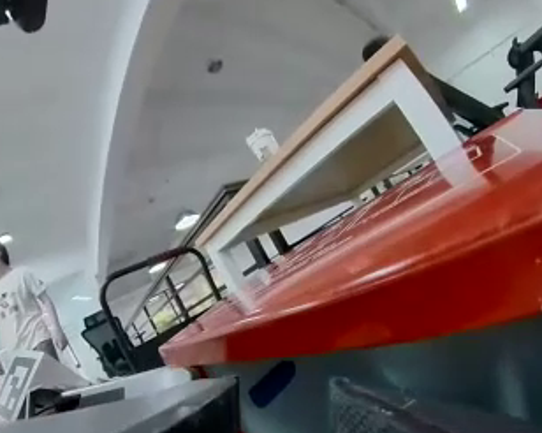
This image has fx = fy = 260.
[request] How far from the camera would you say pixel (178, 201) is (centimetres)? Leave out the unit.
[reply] 668.0
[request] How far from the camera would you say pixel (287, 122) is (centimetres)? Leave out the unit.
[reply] 625.6
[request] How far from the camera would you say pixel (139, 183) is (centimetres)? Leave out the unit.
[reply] 509.2
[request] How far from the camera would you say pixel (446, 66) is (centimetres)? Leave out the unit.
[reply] 480.6
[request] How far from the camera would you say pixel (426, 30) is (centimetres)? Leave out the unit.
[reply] 485.1
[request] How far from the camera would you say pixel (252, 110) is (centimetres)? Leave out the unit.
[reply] 517.8
